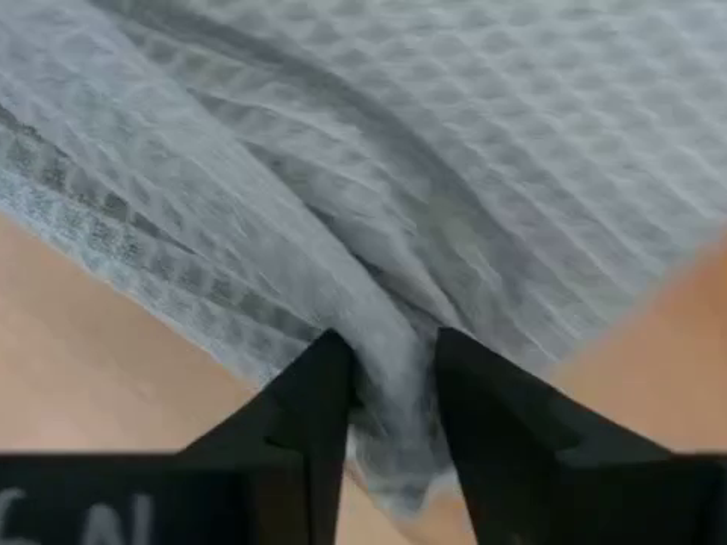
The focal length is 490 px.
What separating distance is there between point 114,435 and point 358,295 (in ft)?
0.271

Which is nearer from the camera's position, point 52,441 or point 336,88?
point 336,88

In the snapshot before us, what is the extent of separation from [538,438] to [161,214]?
92 mm

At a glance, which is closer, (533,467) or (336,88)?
(533,467)

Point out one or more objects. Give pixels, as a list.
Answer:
- grey towel (394, 327)

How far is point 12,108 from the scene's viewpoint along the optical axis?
11.0 cm

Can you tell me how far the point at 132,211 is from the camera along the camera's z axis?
0.372 ft

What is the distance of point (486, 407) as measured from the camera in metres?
0.079

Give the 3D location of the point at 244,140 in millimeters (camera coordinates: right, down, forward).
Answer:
(-27, -30, 112)

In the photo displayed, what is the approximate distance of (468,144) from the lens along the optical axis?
0.363ft

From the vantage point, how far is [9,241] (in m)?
0.121

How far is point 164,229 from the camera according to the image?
0.114m

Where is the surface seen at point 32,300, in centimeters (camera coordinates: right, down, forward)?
(-8.5, 0.7, 12.4)

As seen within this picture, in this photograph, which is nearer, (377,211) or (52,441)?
(377,211)

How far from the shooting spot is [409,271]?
4.48 inches

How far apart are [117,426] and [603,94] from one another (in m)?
0.147

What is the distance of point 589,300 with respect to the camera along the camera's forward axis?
4.63 inches

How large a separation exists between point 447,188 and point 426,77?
0.082 feet
